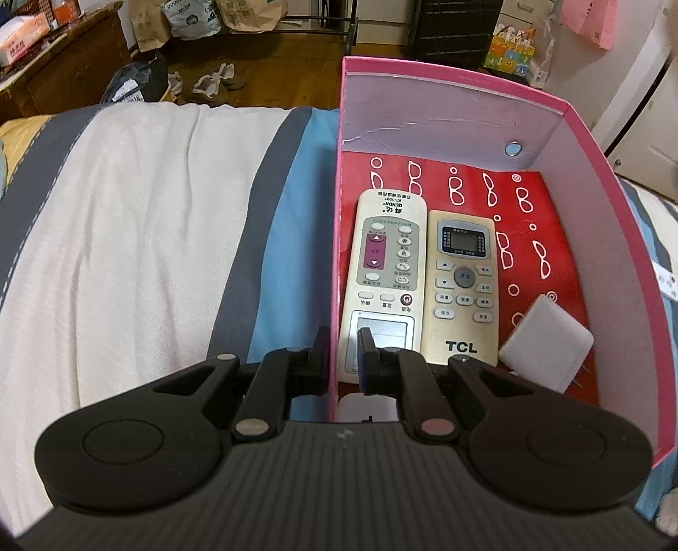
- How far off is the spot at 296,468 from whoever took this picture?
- About 5 centimeters
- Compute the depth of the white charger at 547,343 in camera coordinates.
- About 18 centimeters
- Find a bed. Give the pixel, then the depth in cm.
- 127,237, 24 centimeters
